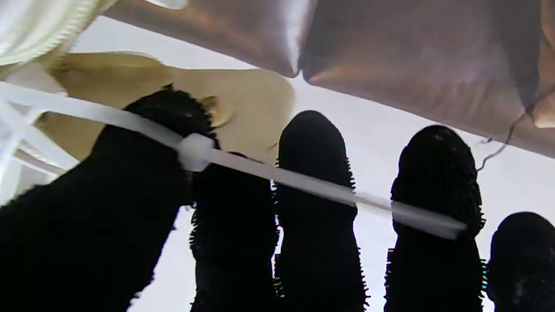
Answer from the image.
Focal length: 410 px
- From the viewpoint of this shot, is the spot at x=545, y=58 under 800 millimetres away?
- Yes
- From the viewpoint of this shot, is the spot at x=445, y=78 under 900 millimetres away?
- Yes
- From the viewpoint of this shot, is the spot at x=240, y=48 under 1100 millimetres away?
- Yes
- From the viewpoint of this shot, is the spot at x=486, y=214 under 300 millimetres away?
- No
- From the viewpoint of this shot, is the spot at x=344, y=51 under 200 millimetres away?
- No
- From the viewpoint of this shot, is the spot at x=420, y=126 under 1100 millimetres away?
- Yes
- Give me the range from the camera to the spot at x=544, y=91.
- 419 millimetres
- Taking depth into account, what's the distance between the spot at x=486, y=214 and the spot at x=445, y=78?
- 172 millimetres
